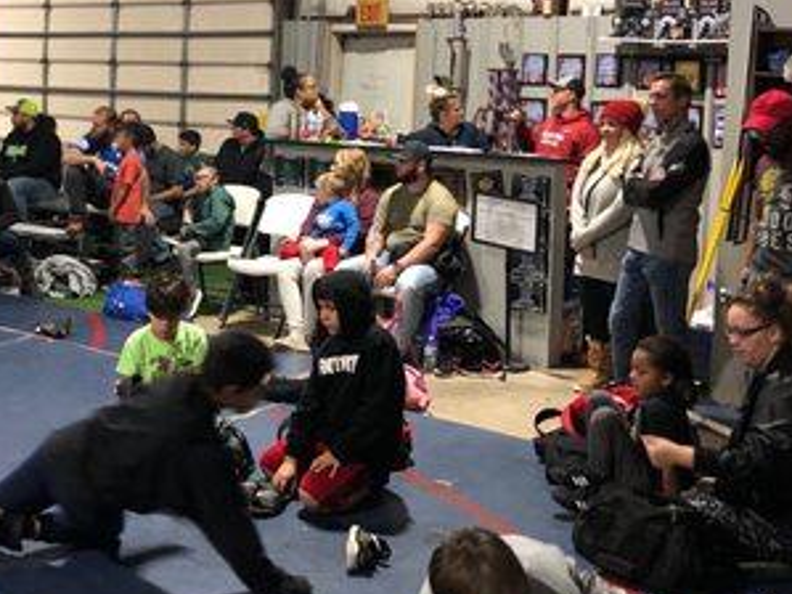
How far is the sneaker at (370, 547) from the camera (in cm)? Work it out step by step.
Edges: (360, 525), (360, 575)
Physical size across the view ≈ 17.5 cm
Size in the image = 575 − 525 = 50 px
Focal length ≈ 1100 px
Distance from the camera = focal length × physical size ÷ size in the image = 1100 × 17.5 ÷ 50 = 385.0 cm
